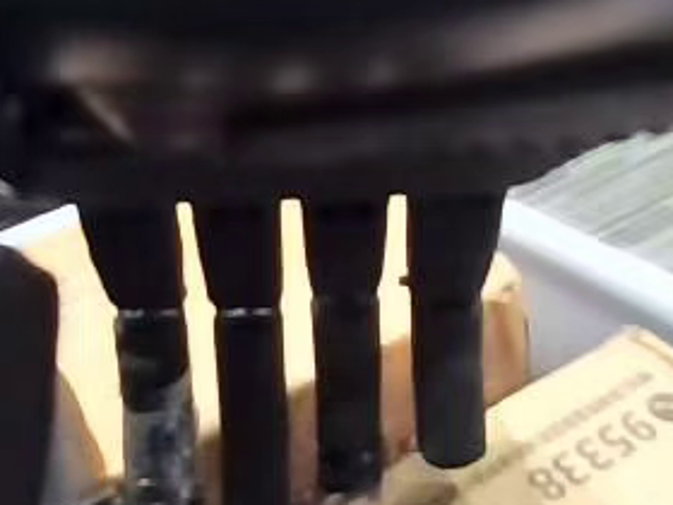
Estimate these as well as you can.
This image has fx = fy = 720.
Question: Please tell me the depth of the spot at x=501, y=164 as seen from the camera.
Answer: Approximately 6.9 centimeters

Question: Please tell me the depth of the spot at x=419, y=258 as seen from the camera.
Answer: Approximately 11.4 centimeters

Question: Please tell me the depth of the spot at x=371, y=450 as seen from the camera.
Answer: Approximately 11.9 centimeters

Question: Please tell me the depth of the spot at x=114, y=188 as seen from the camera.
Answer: Approximately 6.5 centimeters

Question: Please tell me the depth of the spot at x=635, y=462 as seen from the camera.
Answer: Approximately 16.7 centimeters

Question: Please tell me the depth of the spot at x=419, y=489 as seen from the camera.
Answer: Approximately 16.4 centimeters

